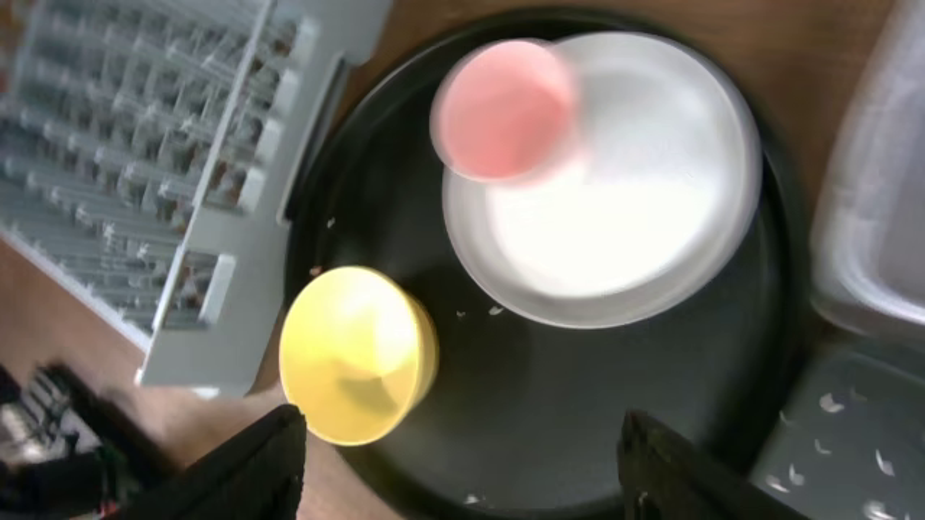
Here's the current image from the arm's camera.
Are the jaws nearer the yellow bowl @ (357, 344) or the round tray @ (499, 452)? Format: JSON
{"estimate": "round tray"}

